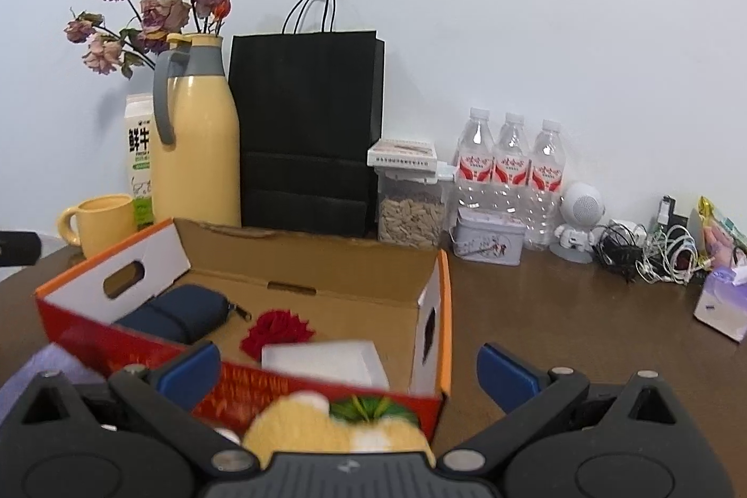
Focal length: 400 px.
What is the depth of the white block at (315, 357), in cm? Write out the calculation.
Real span: about 8.7 cm
Edges: (261, 351), (382, 366)
Span in the image = sqrt((382 - 261)^2 + (366 - 351)^2) = 122 px
Depth = focal length * real span / span in the image = 400 * 8.7 / 122 = 28.5 cm
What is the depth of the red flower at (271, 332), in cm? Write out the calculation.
Real span: about 6.0 cm
Edges: (240, 345), (304, 319)
Span in the image = sqrt((304 - 240)^2 + (345 - 319)^2) = 69 px
Depth = focal length * real span / span in the image = 400 * 6.0 / 69 = 34.8 cm
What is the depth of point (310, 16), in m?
0.623
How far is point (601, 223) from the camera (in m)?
0.631
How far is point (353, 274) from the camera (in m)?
0.434
